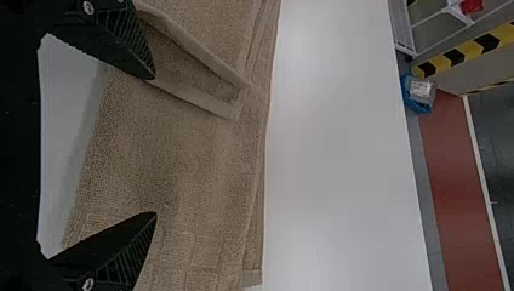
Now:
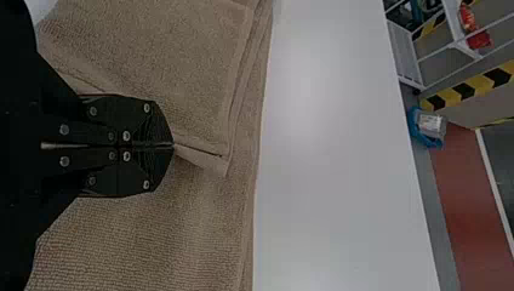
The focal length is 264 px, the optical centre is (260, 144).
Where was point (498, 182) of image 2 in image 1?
[480, 146]
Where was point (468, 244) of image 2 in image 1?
[449, 202]
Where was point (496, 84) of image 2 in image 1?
[485, 50]
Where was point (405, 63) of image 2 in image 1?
[399, 30]
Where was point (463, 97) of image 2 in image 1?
[453, 63]
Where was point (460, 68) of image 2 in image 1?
[451, 34]
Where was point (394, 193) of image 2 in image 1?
[386, 134]
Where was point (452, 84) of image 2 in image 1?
[443, 50]
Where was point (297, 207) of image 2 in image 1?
[308, 140]
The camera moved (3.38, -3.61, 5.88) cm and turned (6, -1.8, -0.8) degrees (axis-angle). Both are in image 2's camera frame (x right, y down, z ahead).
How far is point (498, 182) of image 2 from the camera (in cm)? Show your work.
In image 1: (480, 146)
Lens distortion: small
With the camera's turn undone = (480, 146) rotated by (-6, 1.8, 0.8) degrees = (496, 177)
Shift in y = 177 - 182 = -5 px, too small to triangulate
Depth: about 242.5 cm
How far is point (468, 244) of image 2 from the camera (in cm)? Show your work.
In image 1: (449, 202)
Lens distortion: small
With the camera's turn undone = (449, 202) rotated by (-6, 1.8, 0.8) degrees = (467, 236)
Shift in y = 236 - 244 = -8 px, too small to triangulate
Depth: about 189.0 cm
